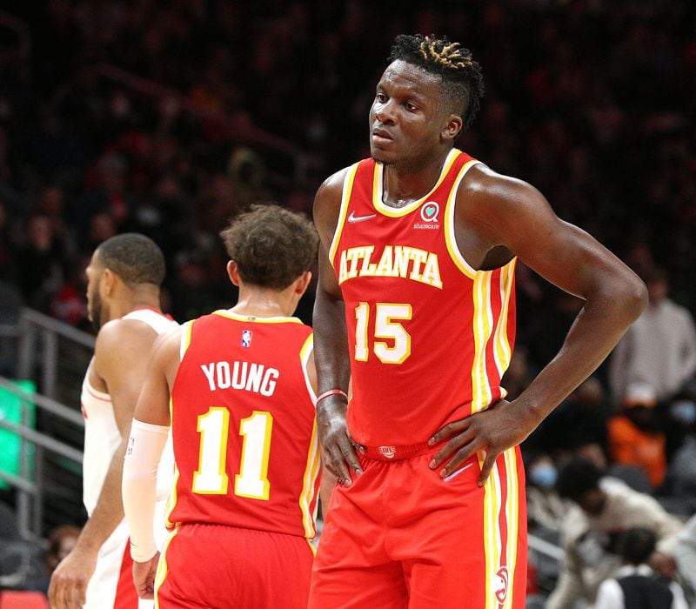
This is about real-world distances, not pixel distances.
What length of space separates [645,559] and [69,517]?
19.4 feet

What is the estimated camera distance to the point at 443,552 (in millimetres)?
6805

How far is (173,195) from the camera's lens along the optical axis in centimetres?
2533

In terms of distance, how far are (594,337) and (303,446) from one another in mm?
1761

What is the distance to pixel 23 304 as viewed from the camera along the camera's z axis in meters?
21.7

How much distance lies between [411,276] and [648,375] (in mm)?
18908

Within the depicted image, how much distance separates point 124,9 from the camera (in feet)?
95.8

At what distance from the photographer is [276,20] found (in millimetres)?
31641

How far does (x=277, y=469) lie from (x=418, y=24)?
82.7 feet

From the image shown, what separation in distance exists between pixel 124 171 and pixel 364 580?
19487mm

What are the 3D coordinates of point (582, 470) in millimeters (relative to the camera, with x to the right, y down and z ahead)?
(1616, 1143, 17375)

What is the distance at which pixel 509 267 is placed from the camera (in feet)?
23.9

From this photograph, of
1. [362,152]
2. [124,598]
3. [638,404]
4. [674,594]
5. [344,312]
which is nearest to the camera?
[344,312]

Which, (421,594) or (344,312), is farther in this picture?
(344,312)

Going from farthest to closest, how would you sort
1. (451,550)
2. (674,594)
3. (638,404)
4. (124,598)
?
(638,404)
(674,594)
(124,598)
(451,550)

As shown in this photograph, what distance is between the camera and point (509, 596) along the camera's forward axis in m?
6.98

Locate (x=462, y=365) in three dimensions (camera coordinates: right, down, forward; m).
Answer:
(0.32, 0.17, 7.11)

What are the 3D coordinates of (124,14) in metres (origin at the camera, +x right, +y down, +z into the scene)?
(-2.57, -3.34, 29.05)

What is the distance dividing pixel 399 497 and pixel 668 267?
23017mm

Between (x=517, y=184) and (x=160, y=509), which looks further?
(x=160, y=509)

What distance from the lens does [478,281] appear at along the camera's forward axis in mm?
7109

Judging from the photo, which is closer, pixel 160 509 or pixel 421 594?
pixel 421 594

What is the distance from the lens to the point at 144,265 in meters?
10.5
